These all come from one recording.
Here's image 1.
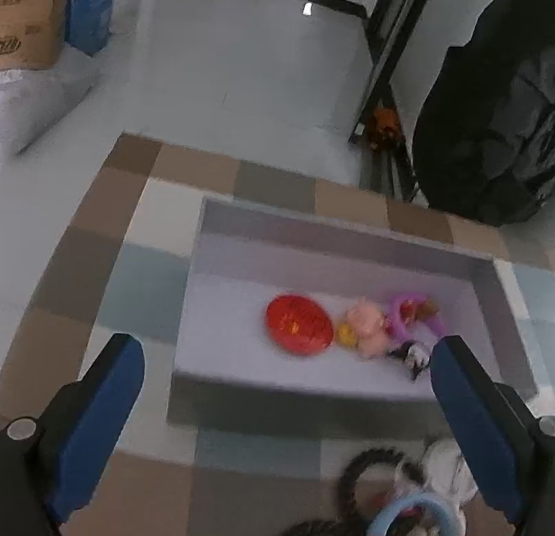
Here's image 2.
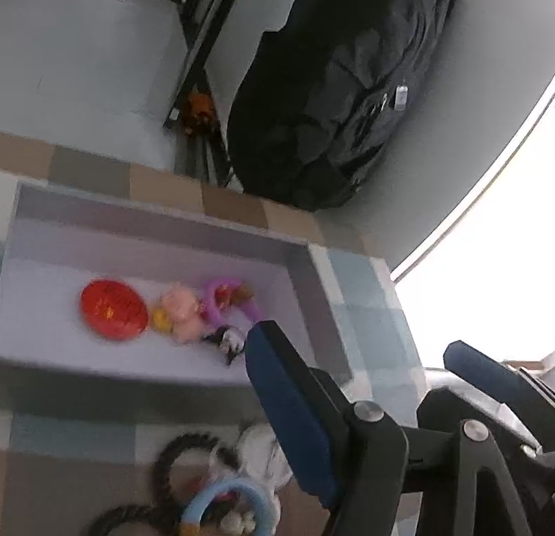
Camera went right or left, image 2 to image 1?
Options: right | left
left

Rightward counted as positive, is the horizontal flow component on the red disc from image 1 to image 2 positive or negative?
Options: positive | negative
negative

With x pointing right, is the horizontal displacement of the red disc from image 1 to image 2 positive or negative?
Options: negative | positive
negative

